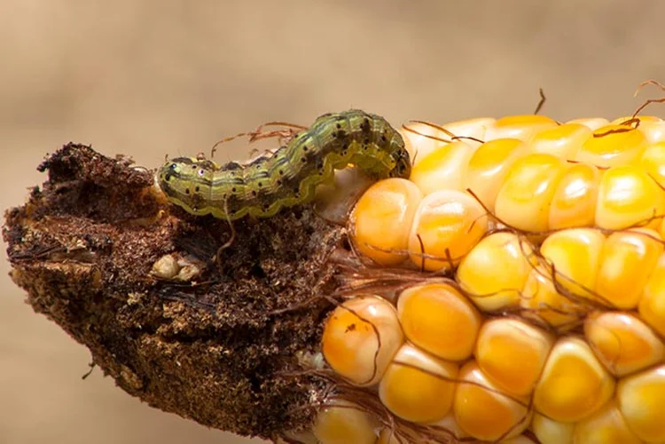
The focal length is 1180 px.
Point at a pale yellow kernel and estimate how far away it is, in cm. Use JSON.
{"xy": [362, 338], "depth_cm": 11.4}
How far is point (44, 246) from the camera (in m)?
0.123
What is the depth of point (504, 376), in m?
0.108
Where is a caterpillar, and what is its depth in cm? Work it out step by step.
Pixel: (286, 168)
Edges: (168, 198), (402, 139)
Size in the image = √((402 − 168)² + (198 − 139)²) = 241 px
Real size ≈ 2.4 cm
Depth = focal length × real size / size in the image = 1180 × 2.4 / 241 = 11.8 cm
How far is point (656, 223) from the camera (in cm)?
10.6
